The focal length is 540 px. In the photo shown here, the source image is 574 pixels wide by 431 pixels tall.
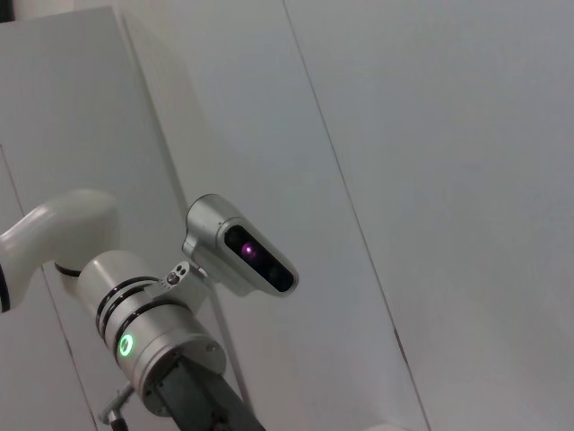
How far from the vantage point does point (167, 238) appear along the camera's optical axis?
1.438 meters

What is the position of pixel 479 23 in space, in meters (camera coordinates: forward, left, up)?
(0.460, -0.156, 0.162)

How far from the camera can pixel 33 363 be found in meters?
1.336

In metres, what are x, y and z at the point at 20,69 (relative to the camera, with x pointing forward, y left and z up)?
(1.332, 0.662, 0.359)

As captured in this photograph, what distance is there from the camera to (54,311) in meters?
1.353

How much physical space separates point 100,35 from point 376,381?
110.5cm

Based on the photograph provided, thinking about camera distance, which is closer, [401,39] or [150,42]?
[401,39]

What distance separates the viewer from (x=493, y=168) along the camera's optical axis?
491 mm

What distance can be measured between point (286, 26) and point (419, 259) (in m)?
0.342

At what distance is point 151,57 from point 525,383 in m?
1.034

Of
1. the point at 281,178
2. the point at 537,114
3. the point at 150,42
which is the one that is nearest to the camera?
the point at 537,114

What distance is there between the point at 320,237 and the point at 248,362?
0.631 m

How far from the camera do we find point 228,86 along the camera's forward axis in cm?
92.0

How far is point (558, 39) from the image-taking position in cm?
40.8

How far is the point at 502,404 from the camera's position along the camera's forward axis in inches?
22.19

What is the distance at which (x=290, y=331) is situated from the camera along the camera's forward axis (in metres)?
1.015

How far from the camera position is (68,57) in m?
1.365

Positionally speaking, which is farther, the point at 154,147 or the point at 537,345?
the point at 154,147

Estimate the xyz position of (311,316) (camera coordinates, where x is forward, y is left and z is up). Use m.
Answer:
(0.907, -0.031, -0.166)

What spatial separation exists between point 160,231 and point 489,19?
112.5 cm

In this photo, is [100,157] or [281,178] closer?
[281,178]

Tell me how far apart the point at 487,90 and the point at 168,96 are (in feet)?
2.935

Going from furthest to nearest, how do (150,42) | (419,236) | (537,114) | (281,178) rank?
1. (150,42)
2. (281,178)
3. (419,236)
4. (537,114)
